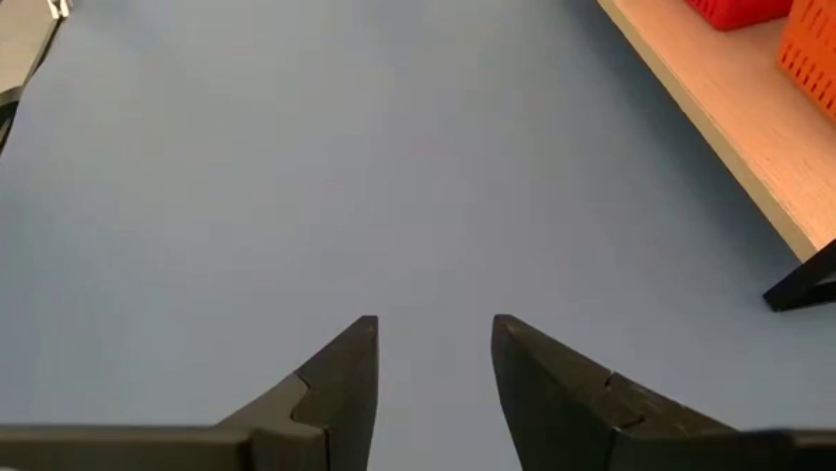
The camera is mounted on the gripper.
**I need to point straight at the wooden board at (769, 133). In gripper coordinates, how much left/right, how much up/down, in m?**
right 0.202 metres; up 0.031 metres

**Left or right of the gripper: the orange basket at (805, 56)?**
right

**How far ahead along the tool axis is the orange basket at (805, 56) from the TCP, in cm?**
17.9 centimetres

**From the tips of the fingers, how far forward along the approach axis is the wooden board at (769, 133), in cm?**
16.4 centimetres

